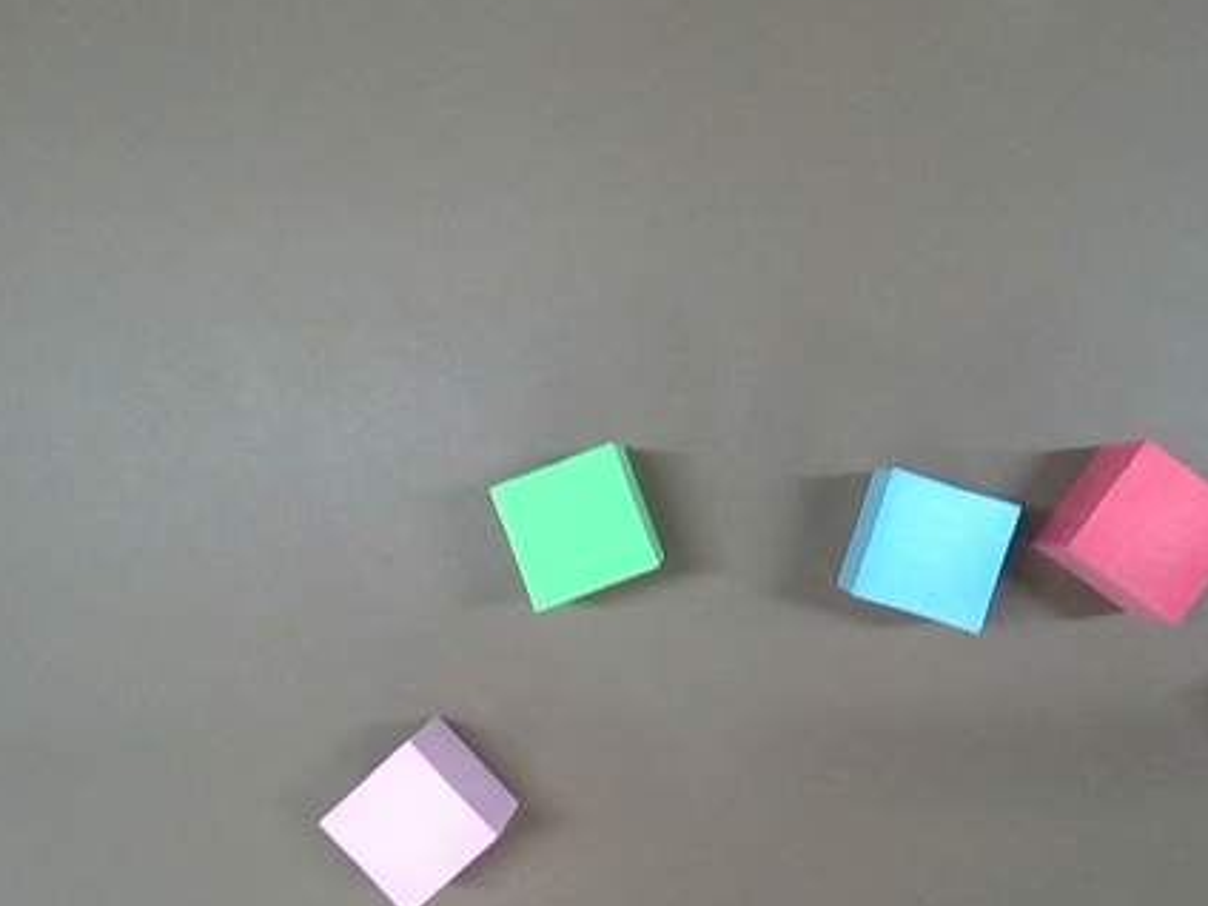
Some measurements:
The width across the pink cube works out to 77 mm.
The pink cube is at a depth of 514 mm.
